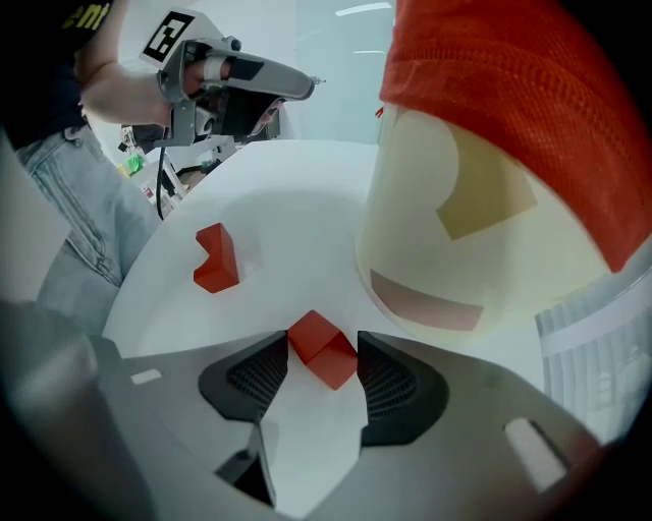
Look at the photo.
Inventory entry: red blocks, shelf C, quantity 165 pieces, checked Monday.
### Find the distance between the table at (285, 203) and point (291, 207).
0.6 inches

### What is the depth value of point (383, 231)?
3.5 inches

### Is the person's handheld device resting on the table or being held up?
It is being held up in the person's hand.

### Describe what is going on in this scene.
A gripper's dark fingers are around a small red block above a white table, with another red piece lying nearby. A large pale, translucent container with red fabric over its top stands on the right. On the left, a person in jeans is holding a handheld device with a black-and-white square marker on it.

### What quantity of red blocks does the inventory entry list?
165 pieces

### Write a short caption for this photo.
Gripper with a red block over a white table

